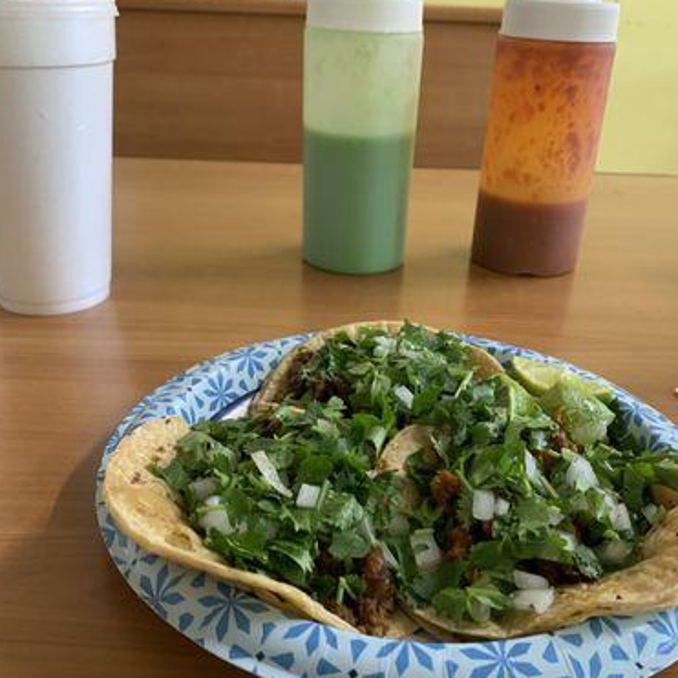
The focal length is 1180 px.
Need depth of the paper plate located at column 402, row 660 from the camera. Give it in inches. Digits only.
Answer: 16.4
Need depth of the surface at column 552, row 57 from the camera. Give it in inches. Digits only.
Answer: 26.9
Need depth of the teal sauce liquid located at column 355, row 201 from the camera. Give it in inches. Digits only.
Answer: 28.1
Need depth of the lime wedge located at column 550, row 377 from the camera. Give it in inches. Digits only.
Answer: 22.0
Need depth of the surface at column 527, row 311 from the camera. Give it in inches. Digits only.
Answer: 27.5
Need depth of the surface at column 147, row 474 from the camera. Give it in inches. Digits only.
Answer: 18.9
